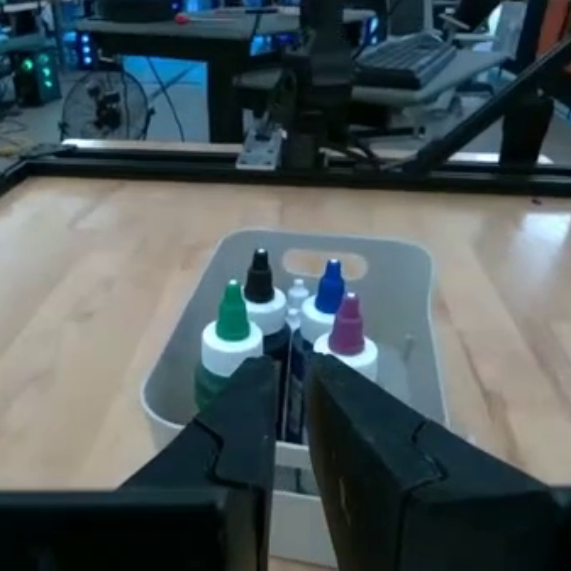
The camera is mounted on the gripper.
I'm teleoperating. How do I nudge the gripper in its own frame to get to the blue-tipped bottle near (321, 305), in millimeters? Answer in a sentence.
You'd move 32 mm right, 50 mm down and 147 mm forward.
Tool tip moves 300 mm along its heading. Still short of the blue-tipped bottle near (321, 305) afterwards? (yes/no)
no
